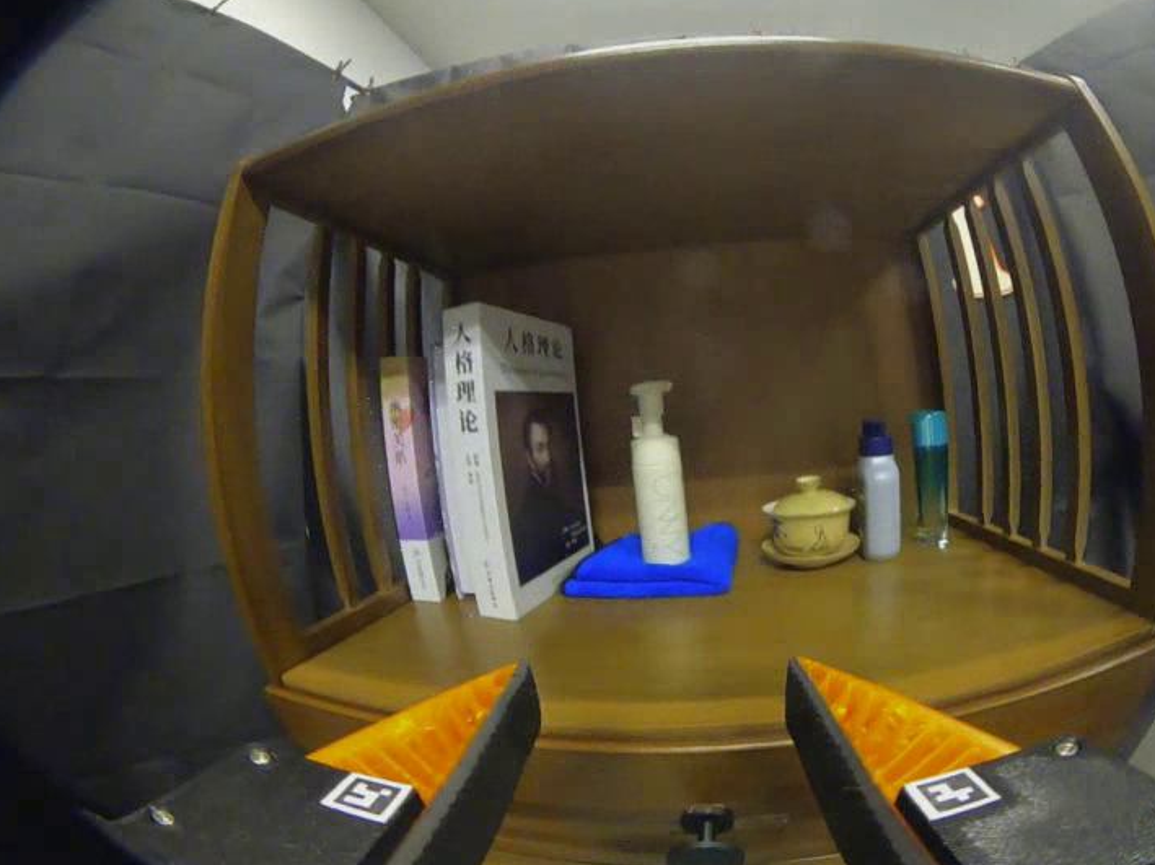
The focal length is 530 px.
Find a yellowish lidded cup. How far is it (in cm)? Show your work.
Pixel: (810, 520)
Endpoints: (768, 527), (853, 517)
Size in the image = √((853 − 768)² + (527 − 517)²) = 86 px
True size ≈ 7.2 cm
Depth = focal length × true size / size in the image = 530 × 7.2 / 86 = 44.4 cm
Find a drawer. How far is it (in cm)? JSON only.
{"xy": [644, 813], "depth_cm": 20.8}
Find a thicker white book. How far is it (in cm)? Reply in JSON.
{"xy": [513, 479], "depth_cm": 39.5}
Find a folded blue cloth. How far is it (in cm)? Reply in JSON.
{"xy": [652, 580], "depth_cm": 41.3}
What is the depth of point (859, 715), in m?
0.106
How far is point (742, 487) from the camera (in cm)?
55.8
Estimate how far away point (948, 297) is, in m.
0.489
